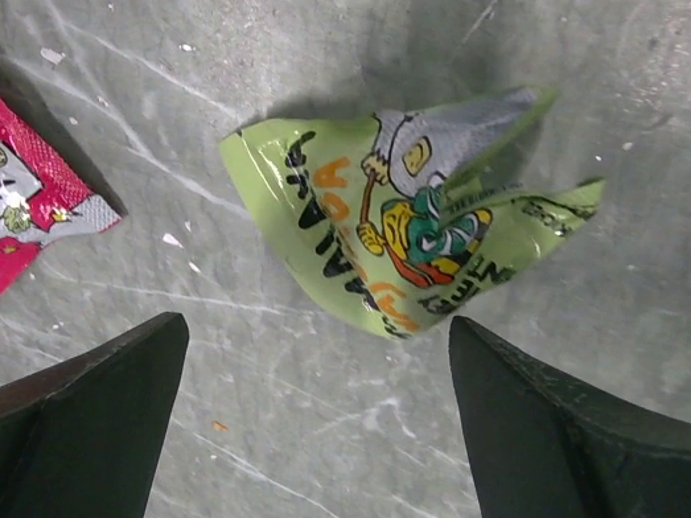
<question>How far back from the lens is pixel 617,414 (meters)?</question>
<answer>Relative to the camera, pixel 617,414 sits at a depth of 0.079 m.</answer>
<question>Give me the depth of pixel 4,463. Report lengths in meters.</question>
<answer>The range from the camera to pixel 4,463 is 0.070 m.</answer>
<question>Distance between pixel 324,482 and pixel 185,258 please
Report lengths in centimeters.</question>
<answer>The vector from pixel 324,482 to pixel 185,258 has a length of 13.2 cm.</answer>
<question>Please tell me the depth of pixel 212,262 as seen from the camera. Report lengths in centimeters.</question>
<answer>Pixel 212,262 lies at roughly 18.6 cm from the camera.</answer>
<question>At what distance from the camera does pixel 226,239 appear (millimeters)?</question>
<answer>Looking through the camera, pixel 226,239 is about 179 mm away.</answer>
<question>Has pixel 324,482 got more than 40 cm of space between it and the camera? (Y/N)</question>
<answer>N.</answer>
